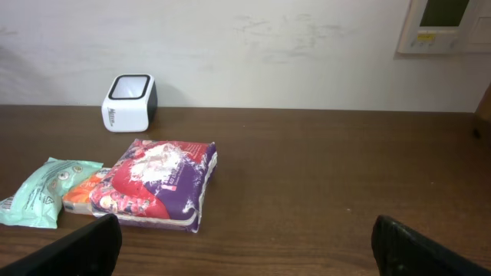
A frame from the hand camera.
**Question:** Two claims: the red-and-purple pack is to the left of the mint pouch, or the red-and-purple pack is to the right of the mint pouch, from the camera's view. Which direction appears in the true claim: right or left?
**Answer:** right

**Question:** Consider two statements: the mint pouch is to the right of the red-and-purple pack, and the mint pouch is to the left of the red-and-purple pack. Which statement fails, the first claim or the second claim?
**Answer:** the first claim

